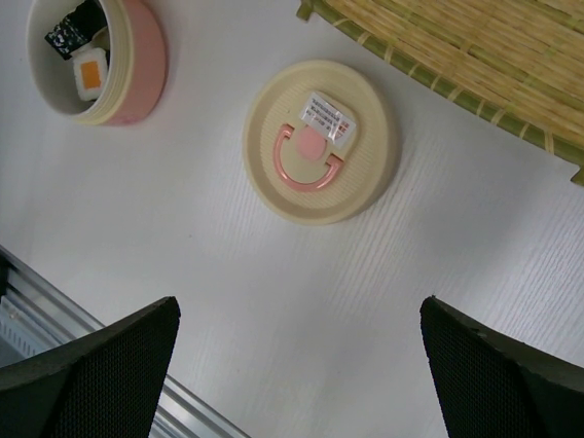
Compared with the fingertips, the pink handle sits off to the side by 0.9 in right.
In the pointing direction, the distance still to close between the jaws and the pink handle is 5.8 in.
